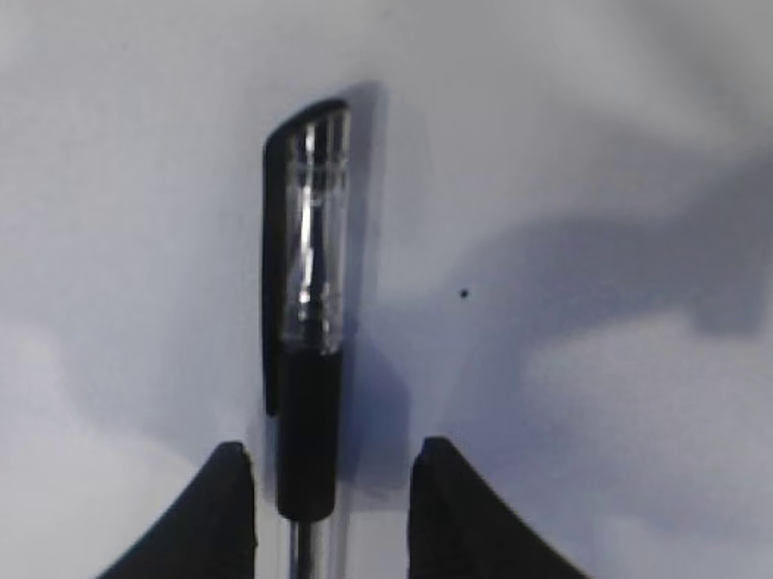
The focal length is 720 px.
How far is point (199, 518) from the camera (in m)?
0.09
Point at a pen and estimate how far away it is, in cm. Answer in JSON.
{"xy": [306, 153], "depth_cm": 10.2}
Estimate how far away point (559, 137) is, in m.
0.11
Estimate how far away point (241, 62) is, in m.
0.11
